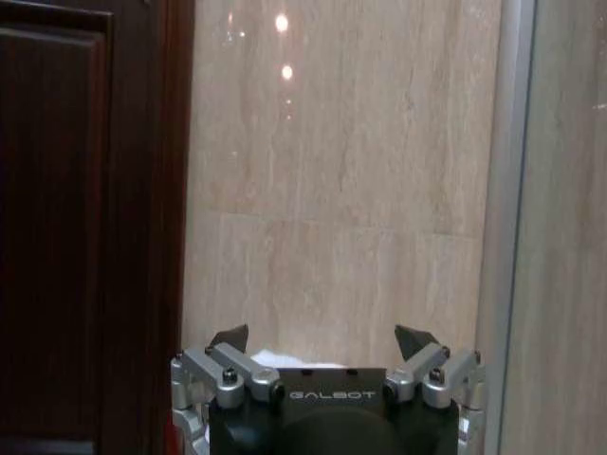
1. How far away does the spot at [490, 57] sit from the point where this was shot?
It's roughly 52.2 cm from the lens.
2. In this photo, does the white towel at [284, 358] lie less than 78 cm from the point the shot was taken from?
Yes.
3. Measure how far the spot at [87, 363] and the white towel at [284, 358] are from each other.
Roughly 40.8 cm.
